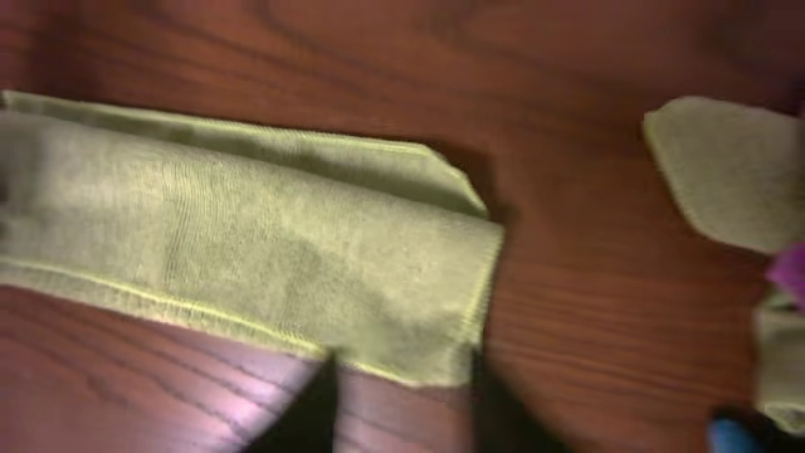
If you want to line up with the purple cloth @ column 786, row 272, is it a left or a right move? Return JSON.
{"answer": "right"}
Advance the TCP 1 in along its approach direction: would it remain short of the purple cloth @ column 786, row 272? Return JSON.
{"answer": true}
